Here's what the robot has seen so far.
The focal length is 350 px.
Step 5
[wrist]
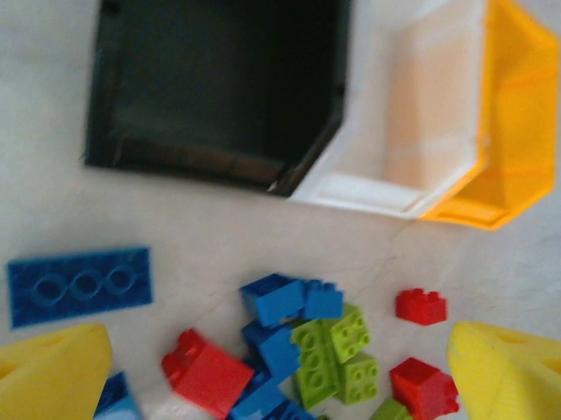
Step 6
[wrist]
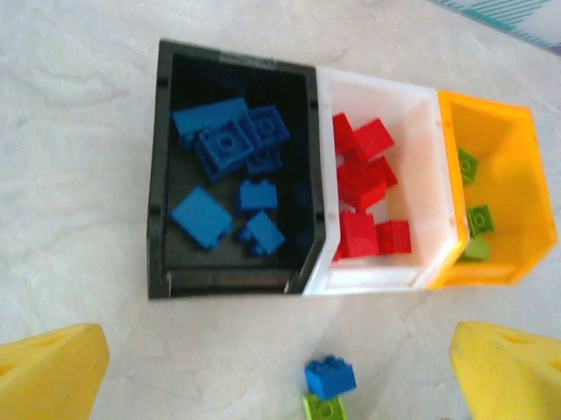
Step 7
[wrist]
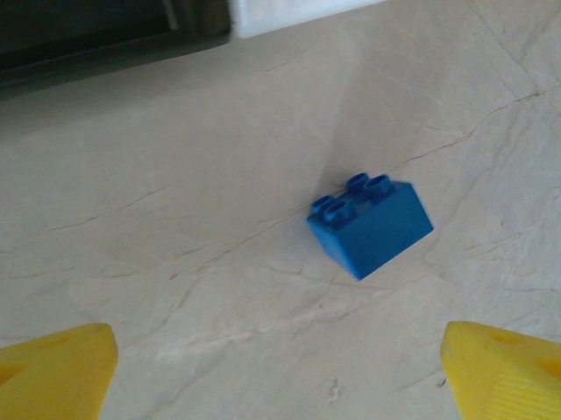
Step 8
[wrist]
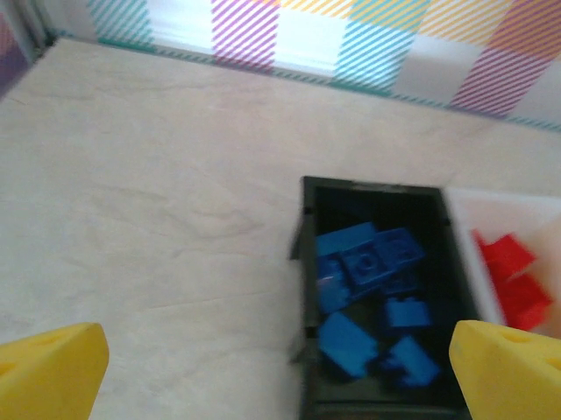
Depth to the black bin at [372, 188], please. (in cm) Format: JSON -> {"answer_cm": 27.6}
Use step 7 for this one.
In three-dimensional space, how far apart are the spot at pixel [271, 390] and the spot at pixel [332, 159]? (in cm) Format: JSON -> {"answer_cm": 10.1}
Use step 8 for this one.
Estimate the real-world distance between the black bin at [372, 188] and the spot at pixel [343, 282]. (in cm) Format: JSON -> {"answer_cm": 7.9}
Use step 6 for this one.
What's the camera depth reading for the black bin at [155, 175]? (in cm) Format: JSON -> {"answer_cm": 21.7}
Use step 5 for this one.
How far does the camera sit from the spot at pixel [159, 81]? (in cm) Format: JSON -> {"answer_cm": 21.1}
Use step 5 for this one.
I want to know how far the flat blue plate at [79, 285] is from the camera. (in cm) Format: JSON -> {"answer_cm": 17.4}
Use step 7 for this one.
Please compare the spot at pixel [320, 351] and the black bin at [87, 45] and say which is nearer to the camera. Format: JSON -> {"answer": "black bin at [87, 45]"}
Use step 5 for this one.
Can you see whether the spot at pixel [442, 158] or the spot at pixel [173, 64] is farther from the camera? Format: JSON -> {"answer": "spot at pixel [442, 158]"}
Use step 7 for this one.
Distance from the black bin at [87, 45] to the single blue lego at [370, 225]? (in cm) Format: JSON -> {"answer_cm": 9.3}
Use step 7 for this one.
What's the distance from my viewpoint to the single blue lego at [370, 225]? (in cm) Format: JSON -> {"answer_cm": 10.9}
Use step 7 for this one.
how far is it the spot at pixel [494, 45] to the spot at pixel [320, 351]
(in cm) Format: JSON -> {"answer_cm": 14.9}
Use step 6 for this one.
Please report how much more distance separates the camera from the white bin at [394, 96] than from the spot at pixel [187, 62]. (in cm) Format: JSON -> {"answer_cm": 5.8}
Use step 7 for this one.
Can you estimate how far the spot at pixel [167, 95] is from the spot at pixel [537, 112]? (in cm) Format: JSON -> {"answer_cm": 15.6}
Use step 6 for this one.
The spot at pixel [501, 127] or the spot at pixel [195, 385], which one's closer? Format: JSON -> {"answer": "spot at pixel [195, 385]"}
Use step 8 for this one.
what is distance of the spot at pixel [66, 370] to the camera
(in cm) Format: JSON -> {"answer_cm": 7.7}
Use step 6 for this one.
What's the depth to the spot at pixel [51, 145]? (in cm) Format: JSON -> {"answer_cm": 27.4}
